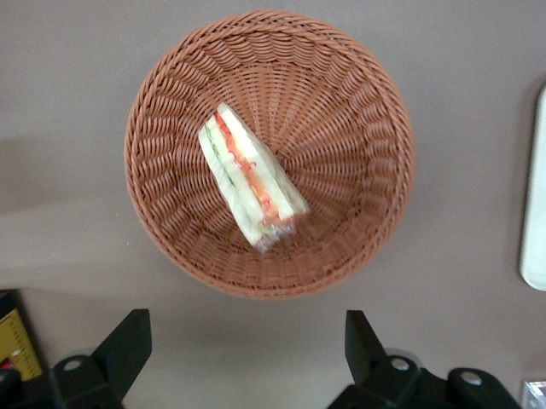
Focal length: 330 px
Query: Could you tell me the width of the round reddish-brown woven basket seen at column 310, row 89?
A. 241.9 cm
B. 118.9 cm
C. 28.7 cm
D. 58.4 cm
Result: C
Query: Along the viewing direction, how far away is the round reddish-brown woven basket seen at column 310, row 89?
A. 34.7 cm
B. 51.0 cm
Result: A
